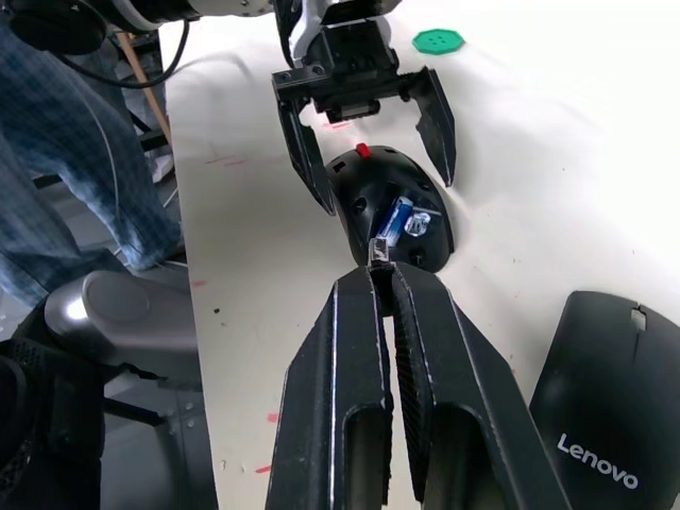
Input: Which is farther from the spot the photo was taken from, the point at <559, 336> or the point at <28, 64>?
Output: The point at <28, 64>.
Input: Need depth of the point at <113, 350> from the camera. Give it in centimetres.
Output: About 38 centimetres.
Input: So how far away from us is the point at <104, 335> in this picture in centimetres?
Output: About 37 centimetres.
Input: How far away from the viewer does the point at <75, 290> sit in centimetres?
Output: About 38 centimetres.
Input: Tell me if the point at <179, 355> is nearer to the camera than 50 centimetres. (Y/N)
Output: Y.
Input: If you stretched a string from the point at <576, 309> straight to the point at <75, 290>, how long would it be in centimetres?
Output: About 40 centimetres.
